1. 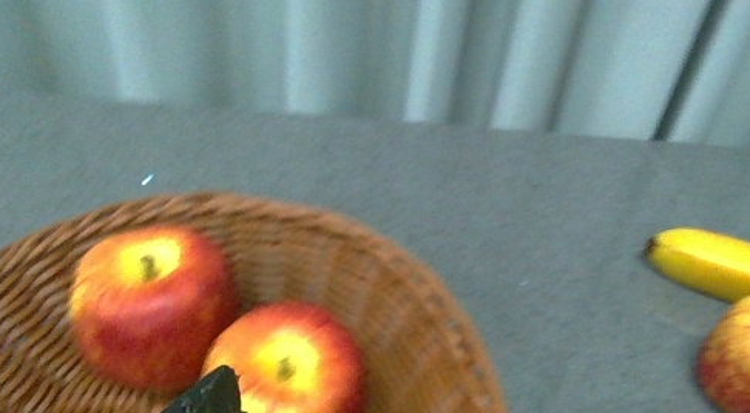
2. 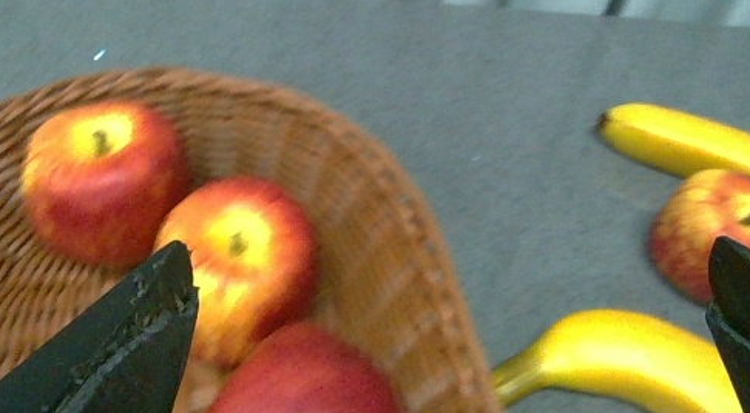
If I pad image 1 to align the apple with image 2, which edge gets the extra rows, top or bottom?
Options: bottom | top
bottom
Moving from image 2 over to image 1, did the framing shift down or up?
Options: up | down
up
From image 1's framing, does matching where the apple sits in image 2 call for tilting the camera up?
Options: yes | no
no
